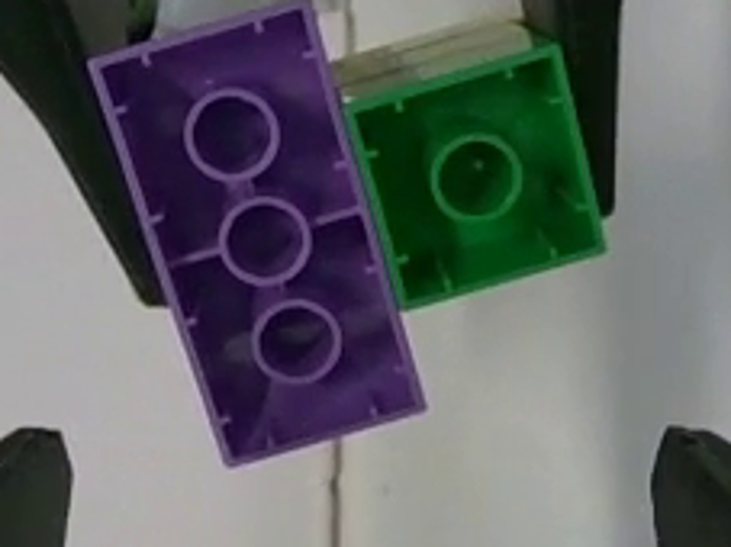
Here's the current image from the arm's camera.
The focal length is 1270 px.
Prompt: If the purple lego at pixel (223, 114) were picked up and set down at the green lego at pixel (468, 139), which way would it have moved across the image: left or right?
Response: right

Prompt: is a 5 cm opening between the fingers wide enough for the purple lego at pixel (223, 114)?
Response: yes

